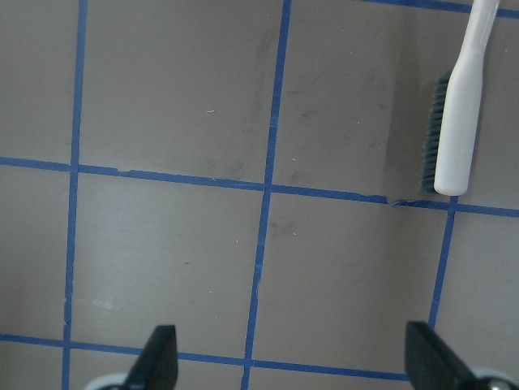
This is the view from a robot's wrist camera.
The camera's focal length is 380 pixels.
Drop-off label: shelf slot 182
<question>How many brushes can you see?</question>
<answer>Just one.</answer>
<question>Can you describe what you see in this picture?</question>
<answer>A white brush with dark bristles lies on a grey surface marked with a grid of blue lines, with dark gripper fingers showing at the bottom edge.</answer>
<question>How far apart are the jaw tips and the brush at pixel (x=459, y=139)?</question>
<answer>34.7 centimeters</answer>
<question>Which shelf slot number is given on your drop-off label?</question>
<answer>Slot 182.</answer>
